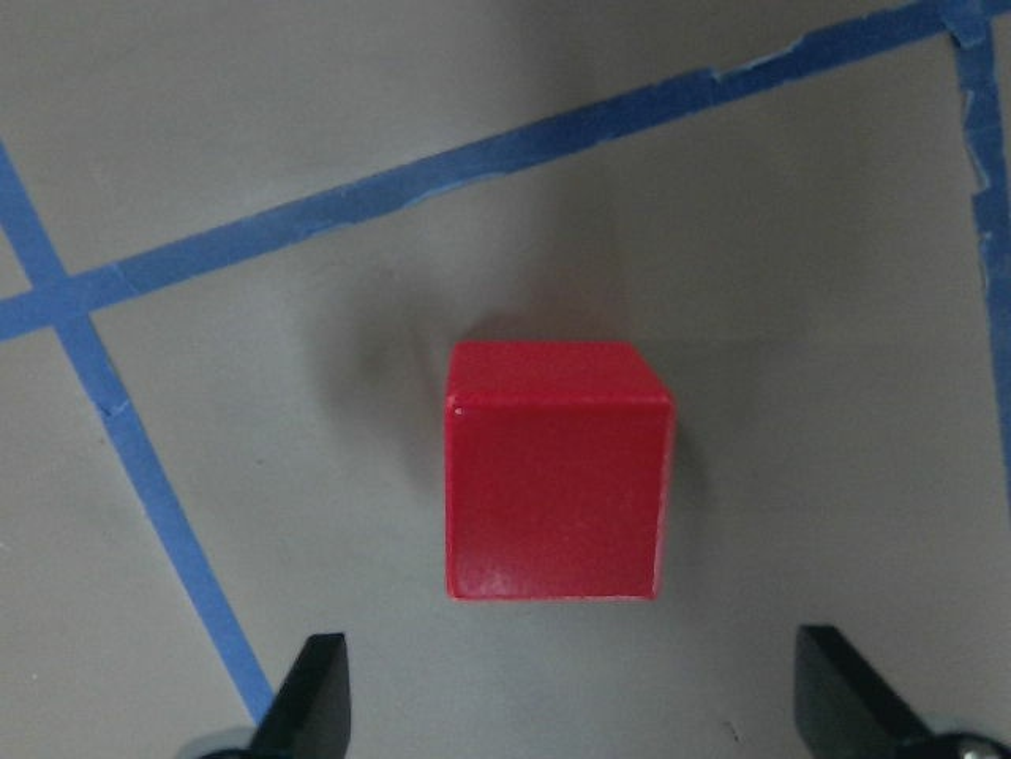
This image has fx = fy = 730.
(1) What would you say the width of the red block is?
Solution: The width of the red block is 4.7 centimeters.
